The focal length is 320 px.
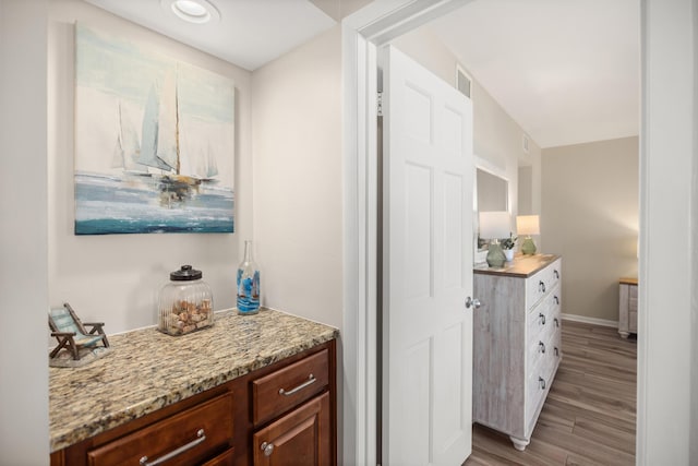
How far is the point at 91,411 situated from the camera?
2.26ft

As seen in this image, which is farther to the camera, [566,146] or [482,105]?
[566,146]

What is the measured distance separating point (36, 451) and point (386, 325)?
1025mm

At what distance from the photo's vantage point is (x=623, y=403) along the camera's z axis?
2436 millimetres

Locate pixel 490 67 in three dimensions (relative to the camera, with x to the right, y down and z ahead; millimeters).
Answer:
(1121, -1316, 2535)

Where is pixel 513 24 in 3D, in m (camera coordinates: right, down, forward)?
(1.03, -1.31, 2.01)

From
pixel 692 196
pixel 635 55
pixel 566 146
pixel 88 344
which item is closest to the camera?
pixel 692 196

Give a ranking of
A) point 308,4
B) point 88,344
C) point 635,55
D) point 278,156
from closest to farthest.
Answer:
point 88,344 → point 308,4 → point 278,156 → point 635,55

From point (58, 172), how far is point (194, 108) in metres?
0.55

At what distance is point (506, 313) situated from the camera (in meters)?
2.00

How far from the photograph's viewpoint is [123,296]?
1222mm

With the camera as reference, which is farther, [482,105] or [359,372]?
[482,105]

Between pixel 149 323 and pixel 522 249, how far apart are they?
324cm

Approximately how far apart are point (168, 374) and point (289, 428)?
0.45m

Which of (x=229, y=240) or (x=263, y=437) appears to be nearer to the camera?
(x=263, y=437)

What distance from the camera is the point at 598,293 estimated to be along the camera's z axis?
447 cm

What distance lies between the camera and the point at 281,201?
1494 mm

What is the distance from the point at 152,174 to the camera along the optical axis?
1.26m

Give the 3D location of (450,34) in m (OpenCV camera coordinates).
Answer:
(0.67, -1.30, 2.09)

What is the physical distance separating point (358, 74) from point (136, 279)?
1.17 m

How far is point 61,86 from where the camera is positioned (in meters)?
1.07

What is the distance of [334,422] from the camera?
1.25m

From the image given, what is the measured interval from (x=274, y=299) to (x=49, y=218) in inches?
34.2
